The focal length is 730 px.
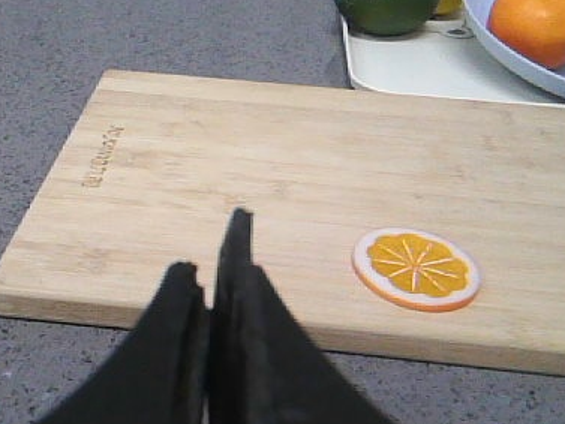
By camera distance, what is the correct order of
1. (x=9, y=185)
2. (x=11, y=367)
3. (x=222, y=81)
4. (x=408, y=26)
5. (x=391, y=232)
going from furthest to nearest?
(x=408, y=26) → (x=222, y=81) → (x=9, y=185) → (x=391, y=232) → (x=11, y=367)

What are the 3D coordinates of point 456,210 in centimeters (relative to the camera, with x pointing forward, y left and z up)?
(40.5, -9.3, 0.1)

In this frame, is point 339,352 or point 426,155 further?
point 426,155

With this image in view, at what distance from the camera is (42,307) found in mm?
323

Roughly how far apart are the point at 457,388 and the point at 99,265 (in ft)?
0.541

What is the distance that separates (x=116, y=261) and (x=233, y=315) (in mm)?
246

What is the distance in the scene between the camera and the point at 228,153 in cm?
43.1

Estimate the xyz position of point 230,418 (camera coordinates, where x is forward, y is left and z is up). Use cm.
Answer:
(9.6, 0.7, -2.6)

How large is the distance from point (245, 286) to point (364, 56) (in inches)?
20.71

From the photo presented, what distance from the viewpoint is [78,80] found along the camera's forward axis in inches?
20.91

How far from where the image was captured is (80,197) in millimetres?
381

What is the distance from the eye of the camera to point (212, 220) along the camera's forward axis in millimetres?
375

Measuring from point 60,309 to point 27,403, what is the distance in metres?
0.046

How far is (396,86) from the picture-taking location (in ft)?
1.859

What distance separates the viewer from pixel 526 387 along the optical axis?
32.8 centimetres

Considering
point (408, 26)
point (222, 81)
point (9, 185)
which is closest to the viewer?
point (9, 185)

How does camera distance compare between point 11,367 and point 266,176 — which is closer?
point 11,367

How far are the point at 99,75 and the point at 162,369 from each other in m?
0.488

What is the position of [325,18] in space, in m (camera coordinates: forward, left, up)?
(0.681, -0.041, 0.181)

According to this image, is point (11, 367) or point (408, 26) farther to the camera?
point (408, 26)

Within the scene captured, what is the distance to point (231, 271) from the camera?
11.7 centimetres

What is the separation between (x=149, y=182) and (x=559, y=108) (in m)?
0.295

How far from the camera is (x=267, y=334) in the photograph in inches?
3.76
